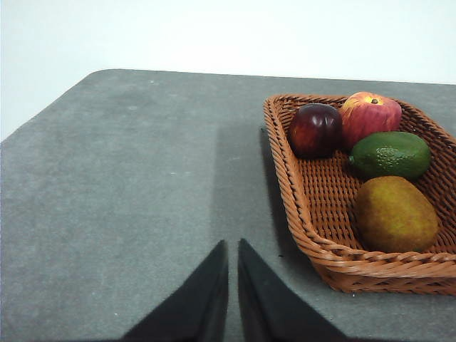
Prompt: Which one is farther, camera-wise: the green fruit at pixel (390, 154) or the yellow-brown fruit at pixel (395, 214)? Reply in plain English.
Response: That would be the green fruit.

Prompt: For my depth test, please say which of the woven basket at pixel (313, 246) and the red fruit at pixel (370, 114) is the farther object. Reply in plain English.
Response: The red fruit, it's more distant.

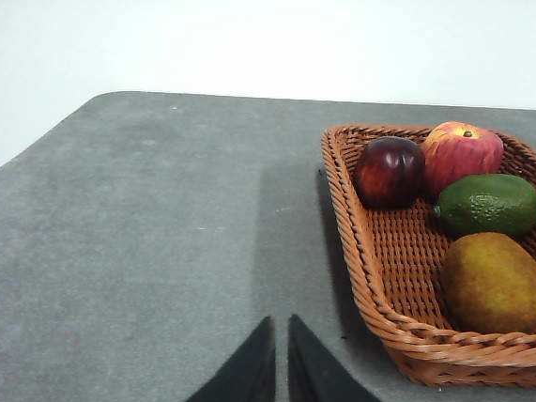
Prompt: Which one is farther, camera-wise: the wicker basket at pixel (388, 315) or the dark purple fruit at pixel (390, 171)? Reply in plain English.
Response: That would be the dark purple fruit.

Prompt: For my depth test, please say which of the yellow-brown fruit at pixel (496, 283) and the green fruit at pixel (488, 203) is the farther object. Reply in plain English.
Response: The green fruit, it's more distant.

